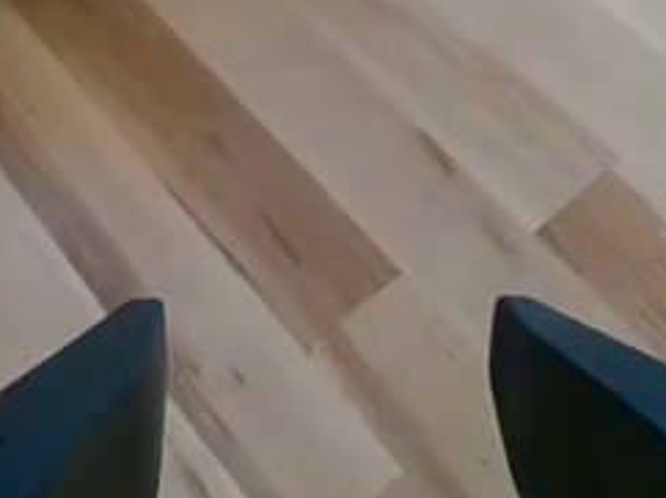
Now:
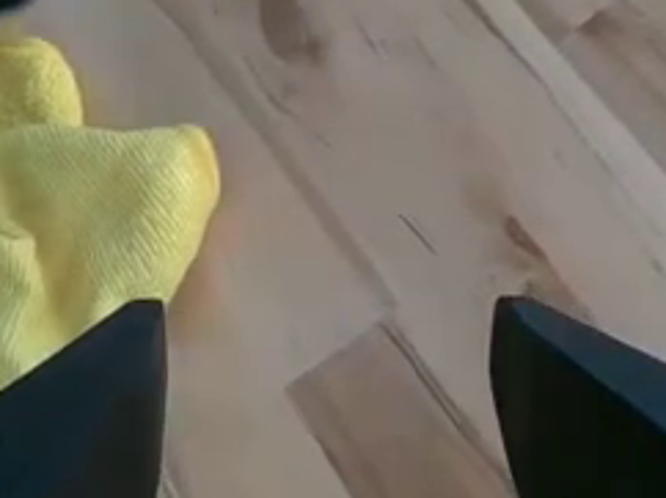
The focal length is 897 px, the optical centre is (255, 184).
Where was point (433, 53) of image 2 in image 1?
out of view
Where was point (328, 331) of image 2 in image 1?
out of view
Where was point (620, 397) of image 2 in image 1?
on the gripper
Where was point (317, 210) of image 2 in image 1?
out of view
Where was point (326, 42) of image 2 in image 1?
out of view
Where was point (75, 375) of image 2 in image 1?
on the gripper
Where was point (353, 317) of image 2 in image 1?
out of view
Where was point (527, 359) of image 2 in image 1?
on the gripper
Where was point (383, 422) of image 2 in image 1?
out of view
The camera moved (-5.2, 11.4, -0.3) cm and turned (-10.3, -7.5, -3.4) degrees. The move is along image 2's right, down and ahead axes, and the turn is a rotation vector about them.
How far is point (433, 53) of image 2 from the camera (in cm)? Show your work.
Match in image 1: out of view, so can't triangulate
Depth ≈ 29.7 cm
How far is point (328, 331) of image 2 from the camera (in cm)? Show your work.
Match in image 1: out of view, so can't triangulate
Depth ≈ 27.8 cm
